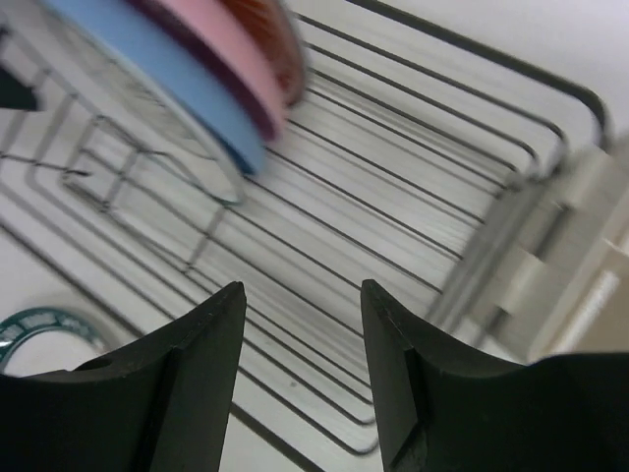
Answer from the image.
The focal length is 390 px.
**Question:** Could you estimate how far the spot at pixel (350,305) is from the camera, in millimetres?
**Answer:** Approx. 324 millimetres

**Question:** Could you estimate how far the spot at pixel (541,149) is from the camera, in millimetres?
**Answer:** Approx. 299 millimetres

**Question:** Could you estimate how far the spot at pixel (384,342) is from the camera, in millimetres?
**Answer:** Approx. 93 millimetres

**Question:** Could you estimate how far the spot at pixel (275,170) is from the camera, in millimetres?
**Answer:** Approx. 347 millimetres

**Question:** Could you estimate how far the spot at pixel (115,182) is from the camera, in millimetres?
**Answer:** Approx. 386 millimetres

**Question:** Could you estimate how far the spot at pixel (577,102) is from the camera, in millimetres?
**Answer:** Approx. 295 millimetres

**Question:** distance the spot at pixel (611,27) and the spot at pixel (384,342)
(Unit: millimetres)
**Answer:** Approx. 344 millimetres

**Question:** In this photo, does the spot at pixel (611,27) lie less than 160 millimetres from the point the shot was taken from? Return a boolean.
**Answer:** False

